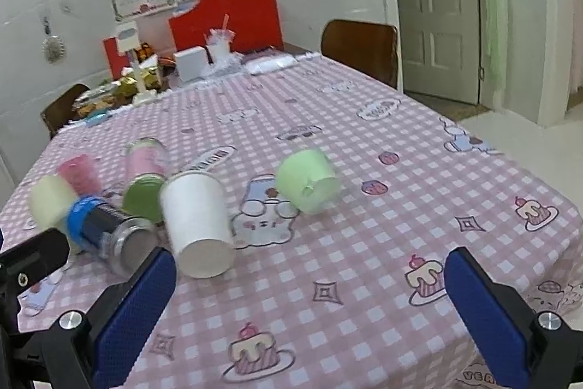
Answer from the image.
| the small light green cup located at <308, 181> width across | 6 cm |
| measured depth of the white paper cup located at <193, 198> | 30 cm |
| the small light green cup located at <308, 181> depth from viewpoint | 32 cm |
